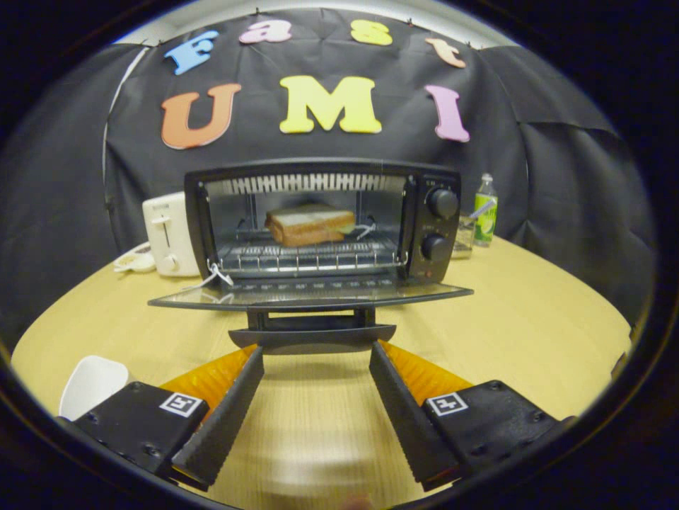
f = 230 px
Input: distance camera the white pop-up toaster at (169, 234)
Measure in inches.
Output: 11.9 in.
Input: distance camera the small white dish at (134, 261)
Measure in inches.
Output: 14.4 in.
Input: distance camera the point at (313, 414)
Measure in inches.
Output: 4.9 in.
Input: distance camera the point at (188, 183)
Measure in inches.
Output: 8.3 in.
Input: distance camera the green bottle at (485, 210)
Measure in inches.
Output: 14.8 in.
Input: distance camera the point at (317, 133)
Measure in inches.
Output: 25.9 in.
